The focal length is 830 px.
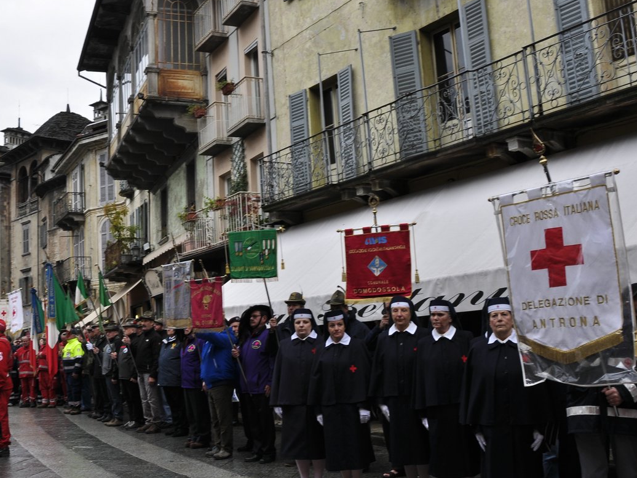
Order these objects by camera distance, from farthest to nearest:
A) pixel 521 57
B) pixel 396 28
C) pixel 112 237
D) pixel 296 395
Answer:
pixel 112 237 > pixel 396 28 > pixel 521 57 > pixel 296 395

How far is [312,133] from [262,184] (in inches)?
67.7

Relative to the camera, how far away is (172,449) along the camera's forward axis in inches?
502

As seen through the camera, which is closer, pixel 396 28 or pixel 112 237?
pixel 396 28

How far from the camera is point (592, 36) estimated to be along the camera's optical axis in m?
12.3

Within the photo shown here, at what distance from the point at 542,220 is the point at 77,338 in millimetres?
16489

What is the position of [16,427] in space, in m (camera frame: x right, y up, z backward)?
(-6.14, -3.83, -16.64)

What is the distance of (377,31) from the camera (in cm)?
1682

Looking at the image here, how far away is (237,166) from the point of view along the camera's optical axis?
2223cm

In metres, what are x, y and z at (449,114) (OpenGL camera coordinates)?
(2.33, 2.23, -14.85)

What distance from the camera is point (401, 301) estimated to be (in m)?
8.56

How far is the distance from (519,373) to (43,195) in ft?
161

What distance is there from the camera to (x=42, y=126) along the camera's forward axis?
5598cm

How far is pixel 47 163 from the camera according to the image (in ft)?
173

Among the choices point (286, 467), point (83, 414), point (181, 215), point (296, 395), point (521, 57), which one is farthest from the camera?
point (181, 215)

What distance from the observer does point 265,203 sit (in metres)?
18.8

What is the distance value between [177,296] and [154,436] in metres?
3.06

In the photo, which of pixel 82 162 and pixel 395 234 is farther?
pixel 82 162

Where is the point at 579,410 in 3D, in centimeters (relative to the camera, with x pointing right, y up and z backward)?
(198, -130, -640)

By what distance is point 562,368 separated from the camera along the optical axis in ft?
21.1

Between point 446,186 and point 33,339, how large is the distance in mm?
14100

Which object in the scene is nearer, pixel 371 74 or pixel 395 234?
pixel 395 234

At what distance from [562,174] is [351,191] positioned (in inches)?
210
